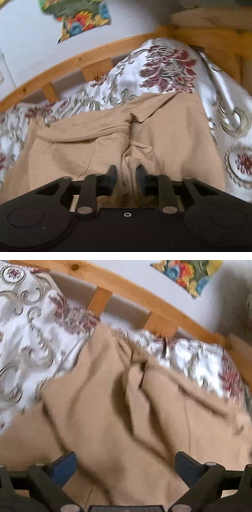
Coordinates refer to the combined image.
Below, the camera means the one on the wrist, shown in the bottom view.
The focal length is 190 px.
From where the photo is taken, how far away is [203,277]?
1.979 feet

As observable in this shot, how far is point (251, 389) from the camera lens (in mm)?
592

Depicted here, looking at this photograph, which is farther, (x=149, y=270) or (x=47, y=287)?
(x=149, y=270)

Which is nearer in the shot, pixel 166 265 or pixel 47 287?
pixel 47 287

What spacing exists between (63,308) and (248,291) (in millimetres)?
797

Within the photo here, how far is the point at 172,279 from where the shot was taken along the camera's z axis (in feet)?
1.924

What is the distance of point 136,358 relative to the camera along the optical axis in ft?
1.191

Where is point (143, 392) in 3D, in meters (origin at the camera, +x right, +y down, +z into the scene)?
(0.028, 0.011, 0.300)

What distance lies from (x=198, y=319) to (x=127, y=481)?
712 mm

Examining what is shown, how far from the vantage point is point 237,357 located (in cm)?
67.8

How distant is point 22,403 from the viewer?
22.4 cm

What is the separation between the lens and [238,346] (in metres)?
0.700

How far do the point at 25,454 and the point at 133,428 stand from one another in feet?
0.502

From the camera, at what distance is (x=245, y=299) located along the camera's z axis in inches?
27.23

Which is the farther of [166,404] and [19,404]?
[166,404]

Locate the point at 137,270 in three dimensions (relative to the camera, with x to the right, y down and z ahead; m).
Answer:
(0.039, -0.384, 0.541)

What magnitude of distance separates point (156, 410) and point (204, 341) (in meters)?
0.549
